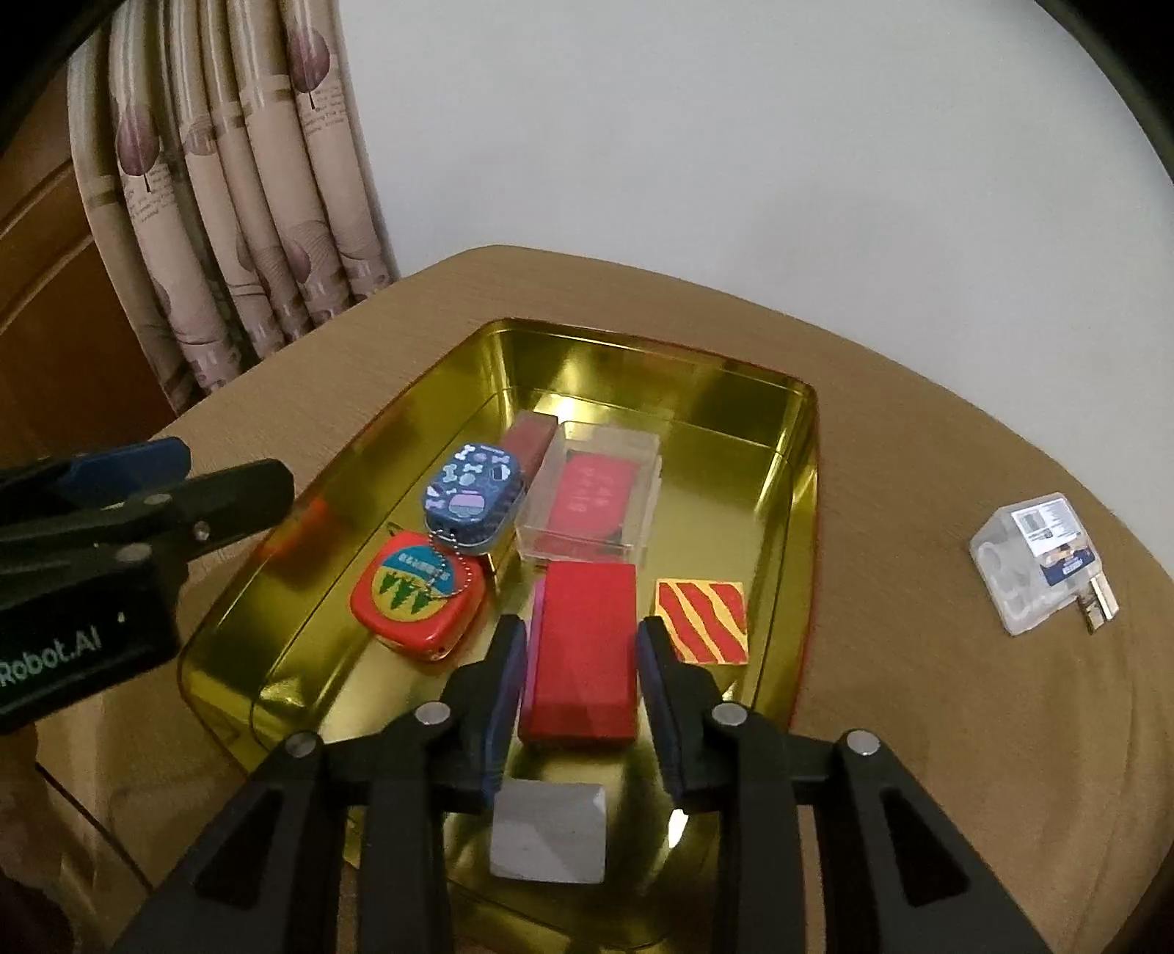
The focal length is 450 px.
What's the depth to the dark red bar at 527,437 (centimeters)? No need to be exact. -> About 21cm.
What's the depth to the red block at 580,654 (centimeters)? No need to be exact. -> About 13cm.
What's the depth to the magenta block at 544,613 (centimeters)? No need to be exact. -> About 14cm.
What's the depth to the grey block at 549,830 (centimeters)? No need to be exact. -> About 10cm.
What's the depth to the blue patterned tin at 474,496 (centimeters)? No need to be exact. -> About 16cm.
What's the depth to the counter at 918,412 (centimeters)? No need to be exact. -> About 24cm.
